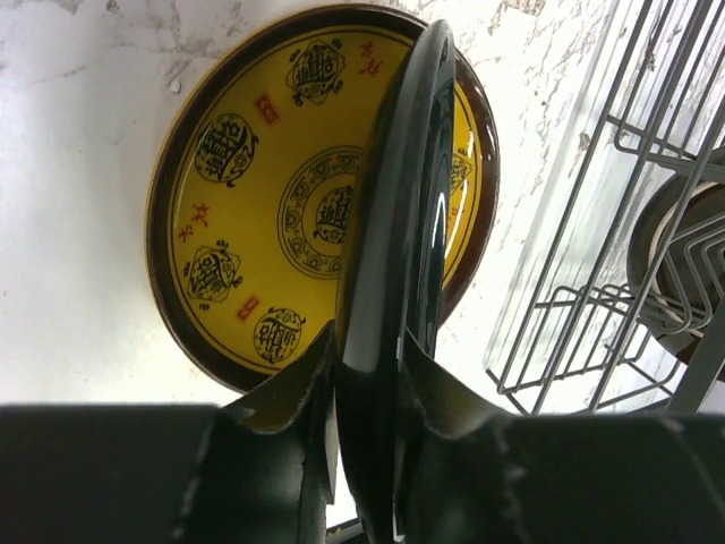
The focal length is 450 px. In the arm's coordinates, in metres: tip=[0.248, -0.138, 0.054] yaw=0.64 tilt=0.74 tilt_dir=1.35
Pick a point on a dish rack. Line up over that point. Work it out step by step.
Dish rack: at (574, 266)
Where the gripper would land: (311, 289)
Offset right in the picture ≈ 0.212 m
Offset up in the picture ≈ -0.047 m, ignoring height (the point only appears above the landing spot because of the viewpoint)
Picture right, in the arm's axes = (cos(yaw), sin(yaw)) = (cos(0.64), sin(0.64)) = (0.802, 0.597)
Picture up, in the arm's axes = (-sin(yaw), cos(yaw)) = (-0.597, 0.802)
Move = offset right × picture right + offset up × picture up = 0.212 × (0.802, 0.597) + (-0.047) × (-0.597, 0.802) = (0.198, 0.089) m
Target = tip + move = (0.248, -0.138) + (0.198, 0.089) = (0.446, -0.049) m
Length of the move = √(0.198² + 0.089²) = 0.217 m
Lined up before the move (within 0.02 m)? 0.217 ≥ 0.02, so no
